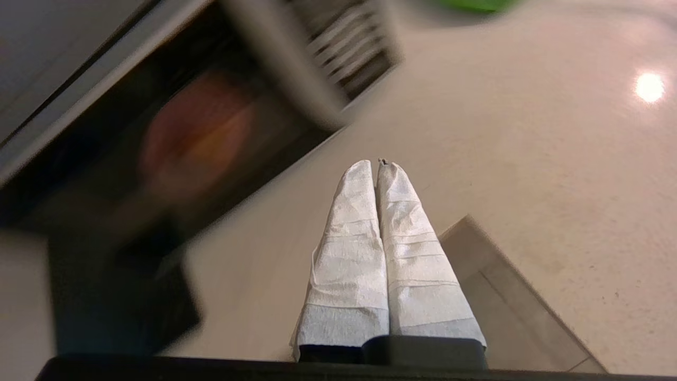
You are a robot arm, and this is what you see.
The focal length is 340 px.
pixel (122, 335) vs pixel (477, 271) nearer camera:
Pixel (477, 271)
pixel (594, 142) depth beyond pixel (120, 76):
5 inches
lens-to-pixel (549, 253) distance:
15 inches
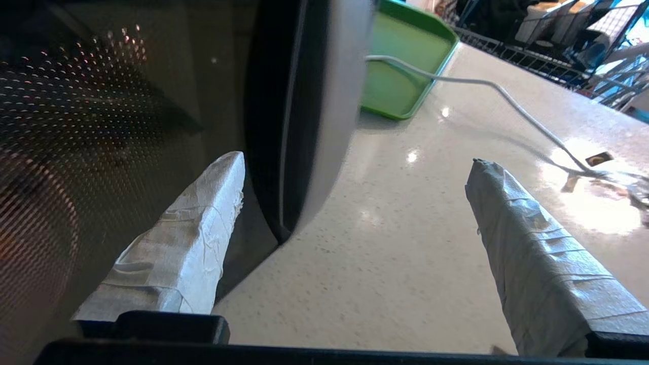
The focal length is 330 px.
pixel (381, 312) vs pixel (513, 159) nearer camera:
Pixel (381, 312)
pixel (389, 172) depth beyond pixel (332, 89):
11 inches
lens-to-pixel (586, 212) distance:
17 inches
